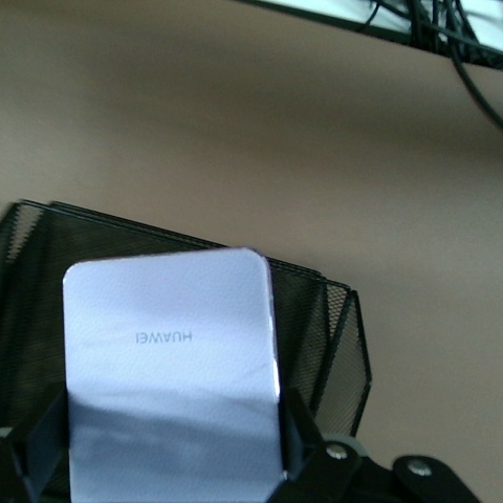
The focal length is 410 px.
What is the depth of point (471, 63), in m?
0.35
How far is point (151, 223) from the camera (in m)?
0.34
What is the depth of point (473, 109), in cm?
35.7
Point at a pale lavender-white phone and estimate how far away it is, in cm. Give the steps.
Location: (172, 357)
Endpoints: (66, 383), (280, 374)
Size in the image = sqrt((280 - 66)^2 + (383 - 374)^2) = 214 px
Actual size: about 7.3 cm
Distance from the camera = focal length * actual size / size in the image = 410 * 7.3 / 214 = 14.0 cm
